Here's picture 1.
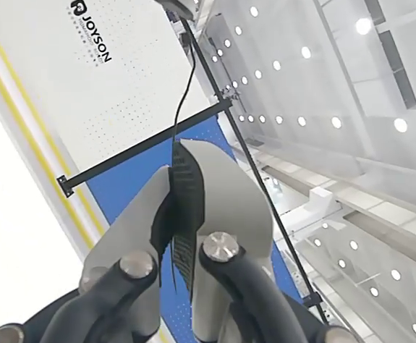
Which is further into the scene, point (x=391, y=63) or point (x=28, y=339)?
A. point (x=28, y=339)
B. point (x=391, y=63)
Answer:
B.
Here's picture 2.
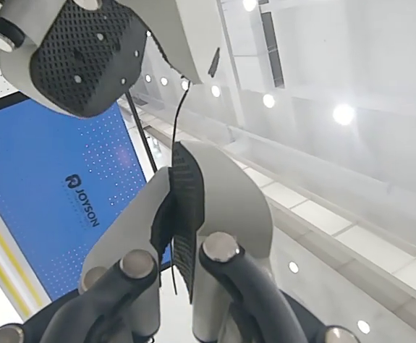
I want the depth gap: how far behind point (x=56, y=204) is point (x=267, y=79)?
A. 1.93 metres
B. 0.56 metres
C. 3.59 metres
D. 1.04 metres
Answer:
C.
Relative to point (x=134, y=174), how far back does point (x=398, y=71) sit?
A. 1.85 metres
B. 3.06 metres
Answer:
A.
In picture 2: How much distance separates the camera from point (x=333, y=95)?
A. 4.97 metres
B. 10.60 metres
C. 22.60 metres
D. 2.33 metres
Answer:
A.
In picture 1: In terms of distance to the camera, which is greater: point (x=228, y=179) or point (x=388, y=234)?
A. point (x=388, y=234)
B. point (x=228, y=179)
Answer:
A.
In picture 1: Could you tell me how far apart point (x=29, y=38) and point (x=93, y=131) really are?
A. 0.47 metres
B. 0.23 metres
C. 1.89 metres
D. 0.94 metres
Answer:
A.
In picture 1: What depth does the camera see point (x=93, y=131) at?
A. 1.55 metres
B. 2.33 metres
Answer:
A.
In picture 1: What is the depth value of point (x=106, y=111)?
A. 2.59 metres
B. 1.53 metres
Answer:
B.
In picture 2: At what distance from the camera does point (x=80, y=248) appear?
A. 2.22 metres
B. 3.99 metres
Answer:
A.
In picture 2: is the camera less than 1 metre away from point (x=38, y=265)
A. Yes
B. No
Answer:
B.
